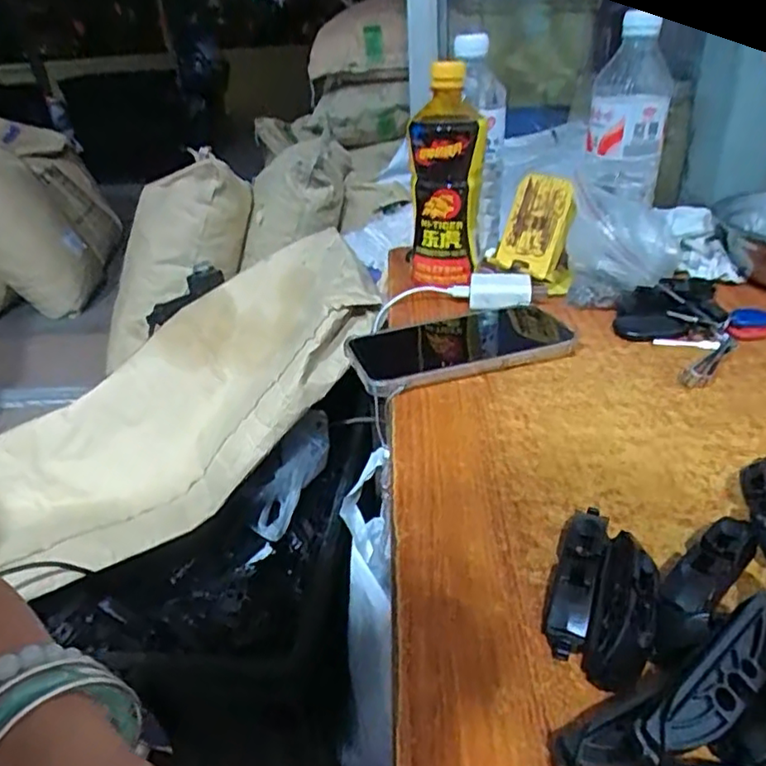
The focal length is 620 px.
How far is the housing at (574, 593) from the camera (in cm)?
27.5
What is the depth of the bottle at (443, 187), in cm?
56.5
